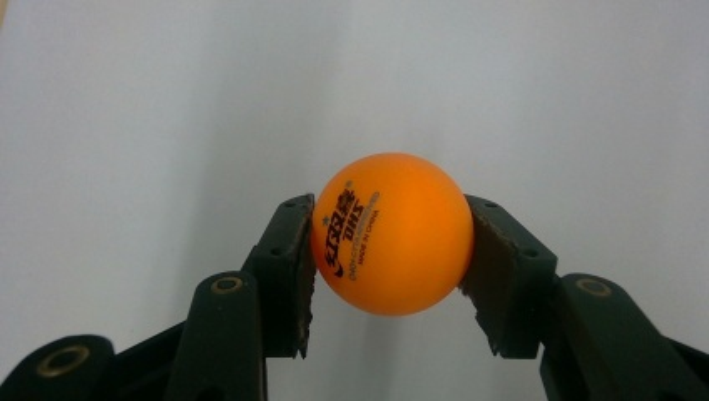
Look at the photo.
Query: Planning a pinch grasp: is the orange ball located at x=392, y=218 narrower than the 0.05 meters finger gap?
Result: yep
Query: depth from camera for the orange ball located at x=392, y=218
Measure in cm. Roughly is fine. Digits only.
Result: 7
